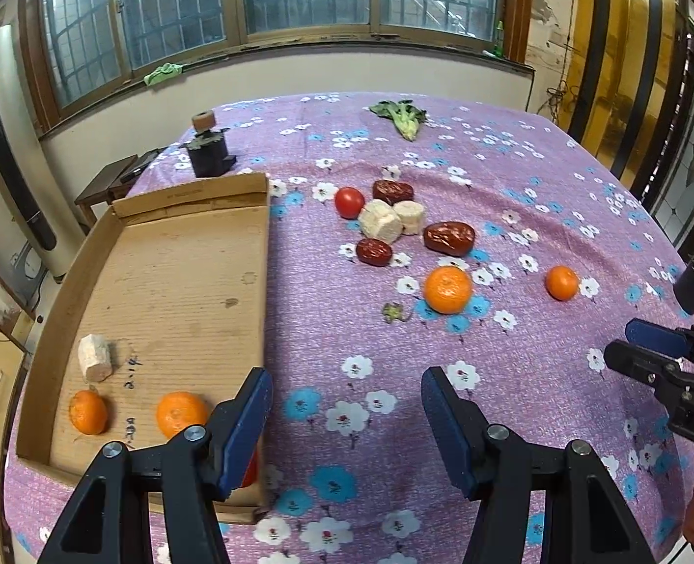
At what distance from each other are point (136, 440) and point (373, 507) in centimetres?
15.9

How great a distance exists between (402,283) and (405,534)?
0.606 ft

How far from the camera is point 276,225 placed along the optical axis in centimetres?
29.9

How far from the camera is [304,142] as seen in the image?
0.439 meters

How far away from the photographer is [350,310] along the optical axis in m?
0.228

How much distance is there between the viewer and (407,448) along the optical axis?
158mm

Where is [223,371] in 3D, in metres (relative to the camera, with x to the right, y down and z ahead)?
(-0.085, 0.061, 0.190)

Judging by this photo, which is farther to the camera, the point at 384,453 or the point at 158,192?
the point at 158,192

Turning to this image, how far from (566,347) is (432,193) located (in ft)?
0.719

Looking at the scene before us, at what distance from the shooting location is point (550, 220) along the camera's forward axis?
0.268 meters

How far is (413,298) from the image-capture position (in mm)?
235

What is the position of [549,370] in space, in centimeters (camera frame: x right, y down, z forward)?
(15.5, 6.6, 18.6)

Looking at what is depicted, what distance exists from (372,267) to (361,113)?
1.401 ft

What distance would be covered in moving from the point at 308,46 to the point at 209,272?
1.242 meters

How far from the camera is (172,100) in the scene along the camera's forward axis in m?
1.083

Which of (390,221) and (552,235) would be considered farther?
(552,235)

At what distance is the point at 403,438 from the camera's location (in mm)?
163

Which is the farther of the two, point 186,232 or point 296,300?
point 186,232

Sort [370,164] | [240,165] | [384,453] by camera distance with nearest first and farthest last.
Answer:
1. [384,453]
2. [370,164]
3. [240,165]

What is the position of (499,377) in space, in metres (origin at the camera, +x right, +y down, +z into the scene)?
(0.107, 0.066, 0.187)

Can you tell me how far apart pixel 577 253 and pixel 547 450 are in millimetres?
292

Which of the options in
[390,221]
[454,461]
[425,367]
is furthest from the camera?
[390,221]

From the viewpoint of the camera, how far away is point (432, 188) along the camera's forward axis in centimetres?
32.8
